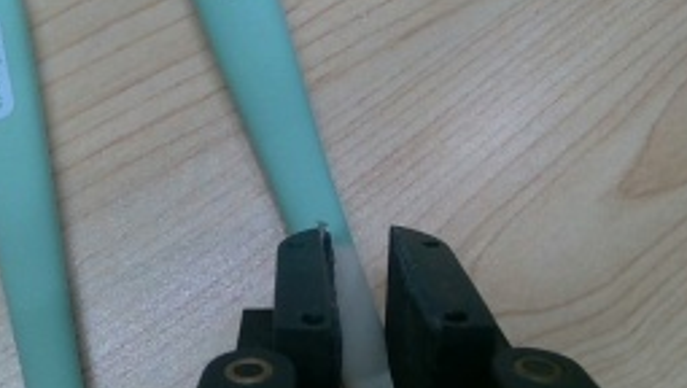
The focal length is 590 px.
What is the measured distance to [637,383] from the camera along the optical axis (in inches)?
4.61

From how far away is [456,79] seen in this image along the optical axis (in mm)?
135

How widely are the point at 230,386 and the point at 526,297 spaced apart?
0.07 m

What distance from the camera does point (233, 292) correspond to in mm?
114

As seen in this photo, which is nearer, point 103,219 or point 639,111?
point 103,219

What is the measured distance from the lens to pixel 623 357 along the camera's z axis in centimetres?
11.9

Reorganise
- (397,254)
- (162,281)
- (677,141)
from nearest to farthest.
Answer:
(397,254) < (162,281) < (677,141)

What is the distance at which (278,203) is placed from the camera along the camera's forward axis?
0.390ft

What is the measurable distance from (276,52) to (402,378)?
7.3 cm

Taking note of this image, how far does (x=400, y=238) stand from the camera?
0.309 feet

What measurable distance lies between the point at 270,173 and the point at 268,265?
0.73 inches

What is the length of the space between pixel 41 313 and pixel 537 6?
12.7 centimetres

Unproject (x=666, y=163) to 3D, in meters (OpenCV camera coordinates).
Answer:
(0.070, -0.006, 0.134)

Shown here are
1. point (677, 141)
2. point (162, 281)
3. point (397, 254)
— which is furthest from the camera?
point (677, 141)

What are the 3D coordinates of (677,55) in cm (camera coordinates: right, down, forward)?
(7.6, -3.1, 14.4)

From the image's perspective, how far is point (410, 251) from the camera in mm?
90

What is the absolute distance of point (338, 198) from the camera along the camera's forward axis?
0.381 ft

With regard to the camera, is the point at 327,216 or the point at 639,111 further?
the point at 639,111

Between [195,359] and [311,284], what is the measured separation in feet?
0.14

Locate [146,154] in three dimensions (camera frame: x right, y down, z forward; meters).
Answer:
(-0.041, -0.008, 0.121)

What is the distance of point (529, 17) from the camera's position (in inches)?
5.61

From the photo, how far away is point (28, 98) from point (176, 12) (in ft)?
0.12
